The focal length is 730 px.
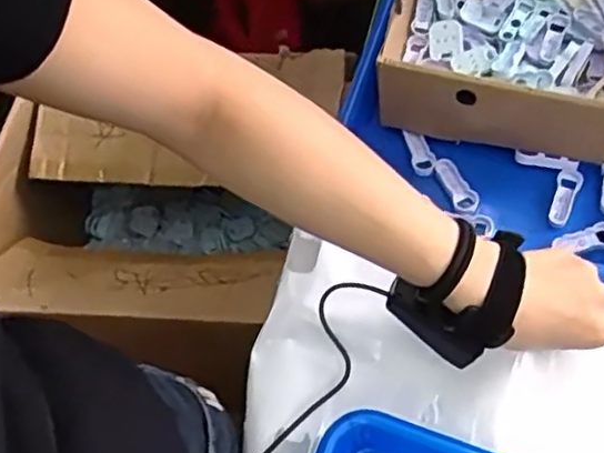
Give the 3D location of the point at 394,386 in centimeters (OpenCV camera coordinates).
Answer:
(6.7, 11.5, 51.8)

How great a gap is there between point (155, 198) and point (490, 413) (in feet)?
2.287

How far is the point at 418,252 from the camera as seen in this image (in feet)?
1.299

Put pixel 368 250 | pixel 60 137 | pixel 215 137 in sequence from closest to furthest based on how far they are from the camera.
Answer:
pixel 215 137 → pixel 368 250 → pixel 60 137

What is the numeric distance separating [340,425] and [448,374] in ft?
0.292

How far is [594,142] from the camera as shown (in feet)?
1.743

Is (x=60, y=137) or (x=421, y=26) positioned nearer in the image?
(x=421, y=26)

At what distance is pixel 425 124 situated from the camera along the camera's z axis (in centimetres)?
58.6

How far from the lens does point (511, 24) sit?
2.046ft

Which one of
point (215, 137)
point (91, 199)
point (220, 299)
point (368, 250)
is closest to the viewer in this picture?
point (215, 137)

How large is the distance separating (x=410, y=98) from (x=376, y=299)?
167 mm

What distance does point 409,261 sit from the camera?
40.1 centimetres

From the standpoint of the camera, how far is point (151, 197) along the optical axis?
1096 millimetres

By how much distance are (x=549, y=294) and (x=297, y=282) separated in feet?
0.650

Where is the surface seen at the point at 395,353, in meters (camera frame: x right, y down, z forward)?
(0.067, 0.091, 0.518)

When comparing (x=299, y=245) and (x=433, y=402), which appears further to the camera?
(x=299, y=245)

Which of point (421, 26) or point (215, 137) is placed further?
point (421, 26)

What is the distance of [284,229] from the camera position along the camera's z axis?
106.0 centimetres

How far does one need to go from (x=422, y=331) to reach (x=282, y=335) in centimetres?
11.8

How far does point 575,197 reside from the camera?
55.7 cm

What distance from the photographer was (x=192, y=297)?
846 millimetres

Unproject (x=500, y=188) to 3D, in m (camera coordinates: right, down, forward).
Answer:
(0.161, -0.031, 0.575)

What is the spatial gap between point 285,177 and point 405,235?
0.072 meters
